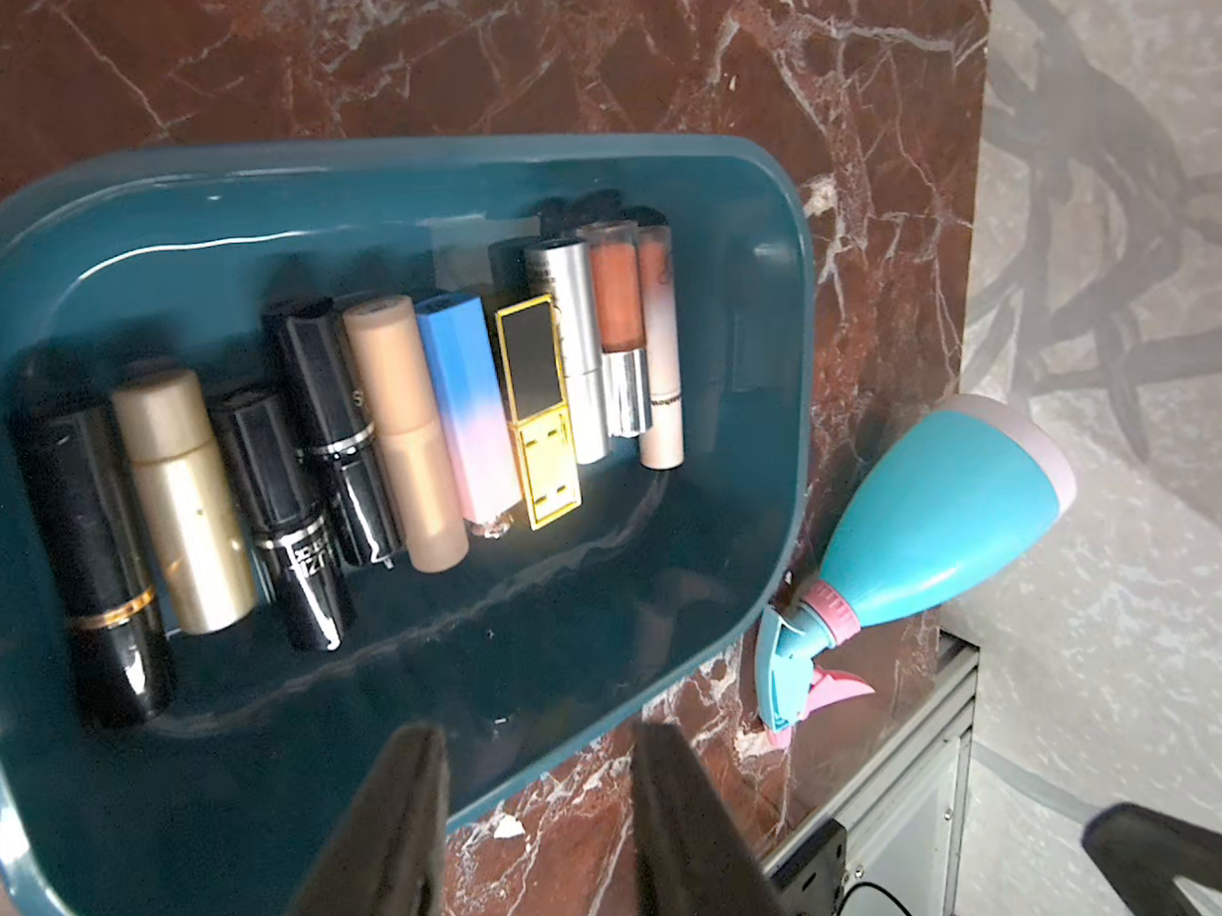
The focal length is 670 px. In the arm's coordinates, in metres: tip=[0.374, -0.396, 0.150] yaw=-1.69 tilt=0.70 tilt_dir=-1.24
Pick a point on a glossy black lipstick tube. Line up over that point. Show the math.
Glossy black lipstick tube: at (306, 324)
Spot straight below the gripper: (287, 508)
Gap right in the image ≈ 0.008 m
Gap up in the image ≈ 0.047 m
Image right, in the arm's axes = (cos(yaw), sin(yaw)) = (cos(-1.69), sin(-1.69)) = (-0.119, -0.993)
Image up, in the arm's axes = (-sin(yaw), cos(yaw)) = (0.993, -0.119)
Move = gap right × image right + gap up × image up = 0.008 × (-0.119, -0.993) + 0.047 × (0.993, -0.119) = (0.046, -0.014) m
Target = tip + move = (0.374, -0.396) + (0.046, -0.014) = (0.420, -0.410) m
Length of the move = √(0.046² + (-0.014)²) = 0.048 m
Lined up before moving (within 0.02 m)? 0.048 ≥ 0.02, so no
